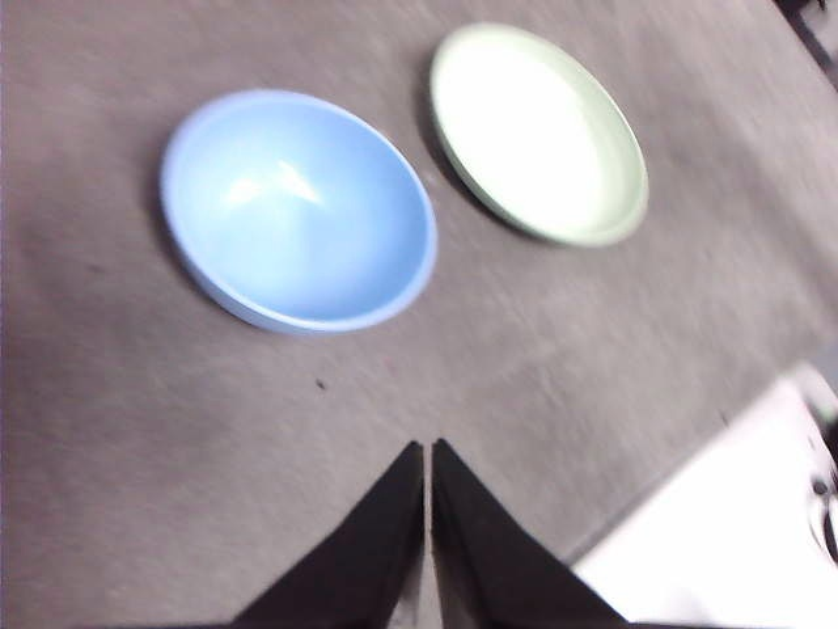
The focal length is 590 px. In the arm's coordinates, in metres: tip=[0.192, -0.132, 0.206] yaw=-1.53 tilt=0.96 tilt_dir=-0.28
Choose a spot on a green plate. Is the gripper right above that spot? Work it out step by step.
Green plate: at (537, 136)
Going straight down, the gripper lands at: (262, 574)
Offset right in the image ~ 0.174 m
Offset up in the image ~ 0.340 m
Image right, in the arm's axes = (cos(yaw), sin(yaw)) = (cos(-1.53), sin(-1.53)) = (0.041, -0.999)
Image up, in the arm's axes = (-sin(yaw), cos(yaw)) = (0.999, 0.041)
Move = offset right * image right + offset up * image up = 0.174 * (0.041, -0.999) + 0.340 * (0.999, 0.041) = (0.347, -0.160) m
New position = tip + move = (0.192, -0.132) + (0.347, -0.160) = (0.539, -0.292) m
Length of the move = sqrt(0.347**2 + (-0.160)**2) = 0.382 m
Lined up (within 0.02 m)? 0.382 >= 0.02, so no
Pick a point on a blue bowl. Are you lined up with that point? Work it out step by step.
Blue bowl: at (301, 216)
Going straight down, the gripper lands at: (262, 574)
Offset right in the image ~ -0.008 m, after correcting for the viewing angle (in raw pixels, the point is right of the landing spot)
Offset up in the image ~ 0.189 m
Image right, in the arm's axes = (cos(yaw), sin(yaw)) = (cos(-1.53), sin(-1.53)) = (0.041, -0.999)
Image up, in the arm's axes = (-sin(yaw), cos(yaw)) = (0.999, 0.041)
Move = offset right * image right + offset up * image up = -0.008 * (0.041, -0.999) + 0.189 * (0.999, 0.041) = (0.188, 0.016) m
New position = tip + move = (0.192, -0.132) + (0.188, 0.016) = (0.380, -0.116) m
Length of the move = sqrt(0.188**2 + 0.016**2) = 0.189 m
Lined up (within 0.02 m)? 0.189 >= 0.02, so no
